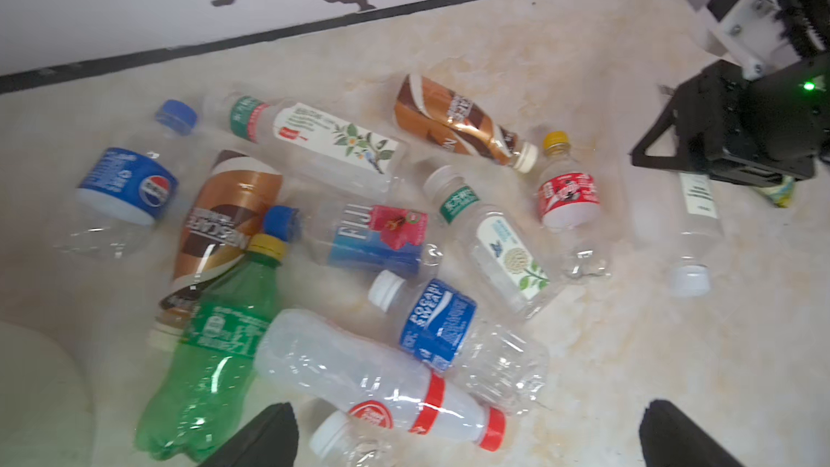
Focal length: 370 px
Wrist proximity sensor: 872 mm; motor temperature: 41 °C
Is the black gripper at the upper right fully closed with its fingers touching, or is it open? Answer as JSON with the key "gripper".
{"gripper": "open"}
Give an estimate of the overall length of the plastic bottles at (437, 325).
It comes to about 15.9 centimeters.
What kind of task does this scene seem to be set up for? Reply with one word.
Sorting
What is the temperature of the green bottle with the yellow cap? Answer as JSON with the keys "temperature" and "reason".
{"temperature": null, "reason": "I can't tell how warm or cold the bottle is from a photo."}
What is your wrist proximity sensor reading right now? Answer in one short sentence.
My wrist proximity sensor reads 872 mm.
